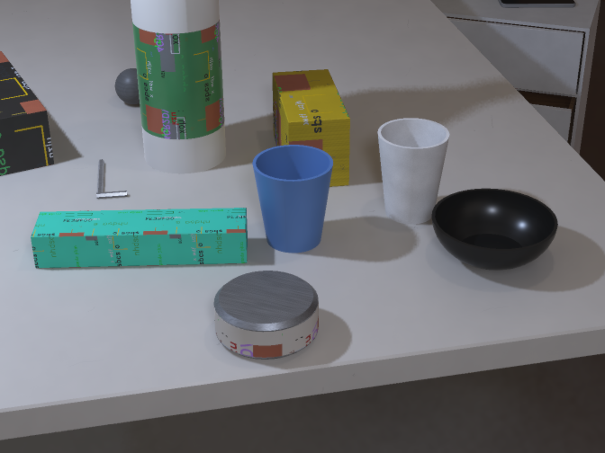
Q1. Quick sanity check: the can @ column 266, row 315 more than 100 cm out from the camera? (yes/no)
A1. no

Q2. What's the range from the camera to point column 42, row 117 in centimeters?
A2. 112.4 cm

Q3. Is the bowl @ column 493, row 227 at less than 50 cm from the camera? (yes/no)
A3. no

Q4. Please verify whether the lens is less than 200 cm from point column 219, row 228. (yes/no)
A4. yes

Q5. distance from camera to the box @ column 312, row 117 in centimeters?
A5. 107.2 cm

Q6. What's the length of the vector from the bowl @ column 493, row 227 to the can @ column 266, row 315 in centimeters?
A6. 27.8 cm

